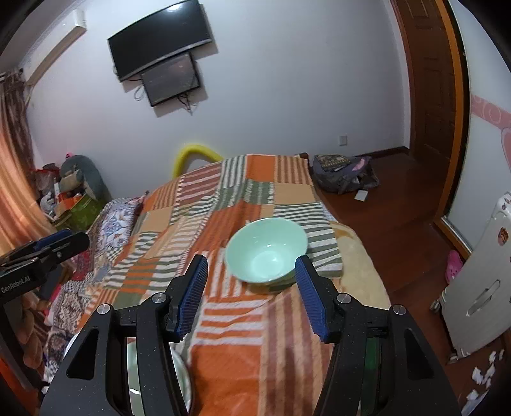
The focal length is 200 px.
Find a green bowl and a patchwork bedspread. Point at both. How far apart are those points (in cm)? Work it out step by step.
Green bowl: at (261, 253), depth: about 38.1 cm
Patchwork bedspread: at (252, 353), depth: about 22.5 cm
Difference across the image: about 11.7 cm
Depth difference = 38.1 - 22.5 = 15.6 cm
Distance = sqrt(difference across the image^2 + depth difference^2) = sqrt(11.7^2 + 15.6^2) = 19.5 cm
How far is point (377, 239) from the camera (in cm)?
97.5
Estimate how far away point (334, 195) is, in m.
1.395
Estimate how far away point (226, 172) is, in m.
0.739
